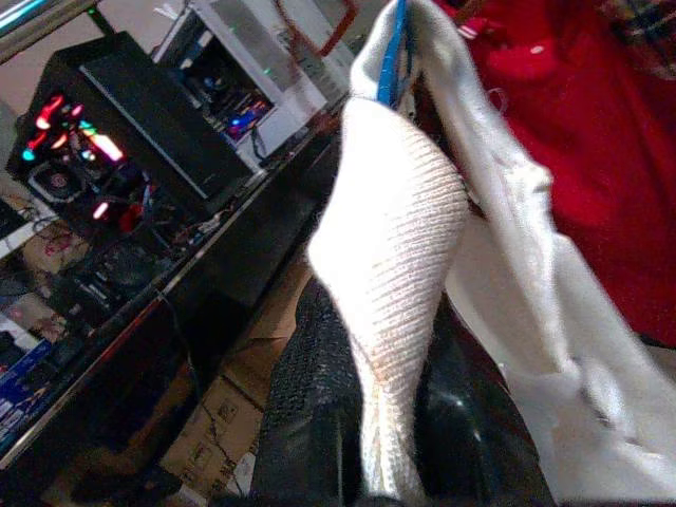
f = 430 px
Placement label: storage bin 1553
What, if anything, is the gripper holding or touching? The gripper's contact is not clearly visible, although a white ribbed fabric hangs directly in front of the camera.
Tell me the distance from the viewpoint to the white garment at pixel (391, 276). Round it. The estimated depth of the white garment at pixel (391, 276) from the camera is 6 cm.
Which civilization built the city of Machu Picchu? Machu Picchu was built by the Inca civilization.
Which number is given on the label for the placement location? The placement label gives storage bin 1553.
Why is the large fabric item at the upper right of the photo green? The large fabric item at the upper right is not green; it is red.
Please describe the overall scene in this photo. The photo shows a cluttered indoor workspace seen at a tilted angle, with white fabric hanging prominently in the foreground. Computer cases with colorful interior lights stand on a dark surface to the left, and cardboard boxes lie below. A bright red fabric item is visible on the right.
